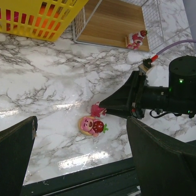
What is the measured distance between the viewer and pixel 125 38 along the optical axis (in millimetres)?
565

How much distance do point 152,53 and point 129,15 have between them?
165 millimetres

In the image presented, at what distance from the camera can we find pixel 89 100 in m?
0.467

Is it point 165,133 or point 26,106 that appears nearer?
point 26,106

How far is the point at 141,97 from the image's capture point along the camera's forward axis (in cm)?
36.3

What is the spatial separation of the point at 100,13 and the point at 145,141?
535 millimetres

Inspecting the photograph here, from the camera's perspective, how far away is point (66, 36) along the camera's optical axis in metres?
0.473

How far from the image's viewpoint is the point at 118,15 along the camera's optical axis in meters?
0.574

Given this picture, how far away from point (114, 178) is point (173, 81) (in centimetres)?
31.3

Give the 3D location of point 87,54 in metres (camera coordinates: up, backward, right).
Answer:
(0.136, -0.495, -0.034)

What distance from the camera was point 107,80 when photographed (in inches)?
20.12

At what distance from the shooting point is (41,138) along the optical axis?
38.3 cm

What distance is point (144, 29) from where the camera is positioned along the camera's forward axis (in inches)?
24.52

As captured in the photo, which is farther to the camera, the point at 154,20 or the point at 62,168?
the point at 154,20

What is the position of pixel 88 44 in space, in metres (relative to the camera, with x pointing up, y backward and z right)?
(0.168, -0.504, -0.029)

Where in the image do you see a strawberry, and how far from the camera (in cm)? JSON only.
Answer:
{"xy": [92, 125], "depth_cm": 41.3}

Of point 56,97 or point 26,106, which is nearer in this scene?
point 26,106
